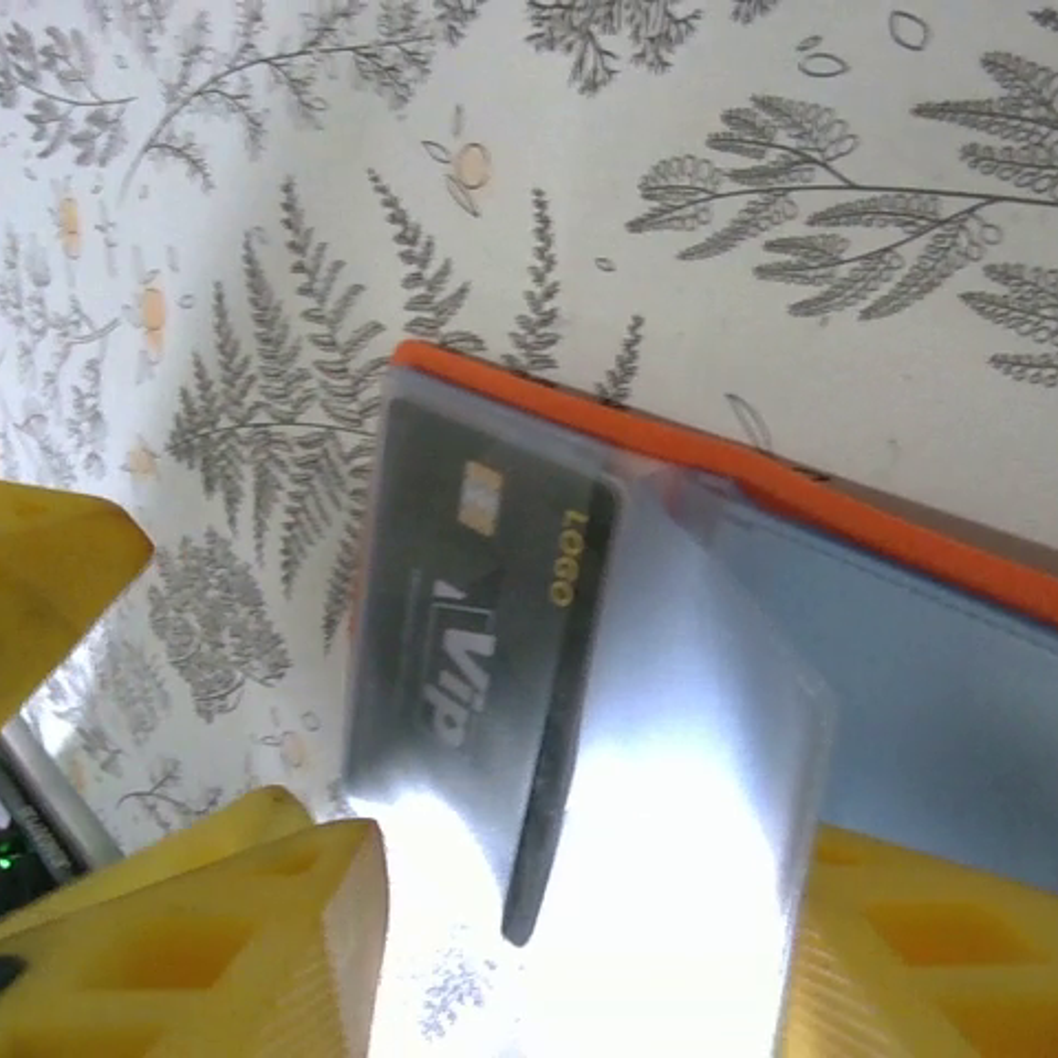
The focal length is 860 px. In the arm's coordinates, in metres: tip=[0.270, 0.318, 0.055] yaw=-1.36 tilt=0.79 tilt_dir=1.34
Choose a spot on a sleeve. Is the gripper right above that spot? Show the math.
Sleeve: pixel (578, 904)
Where the gripper would land: (706, 773)
Gap right in the image: about -0.027 m
Gap up in the image: about -0.031 m
Image right, in the arm's axes = (cos(yaw), sin(yaw)) = (cos(-1.36), sin(-1.36)) = (0.209, -0.978)
Image up, in the arm's axes = (-sin(yaw), cos(yaw)) = (0.978, 0.209)
Move = gap right * image right + gap up * image up = -0.027 * (0.209, -0.978) + (-0.031) * (0.978, 0.209) = (-0.036, 0.020) m
Goal = tip + move = (0.270, 0.318) + (-0.036, 0.020) = (0.234, 0.338) m
Length of the move = sqrt((-0.036)^2 + 0.020^2) = 0.041 m
Lined up (within 0.02 m)? 0.041 >= 0.02, so no
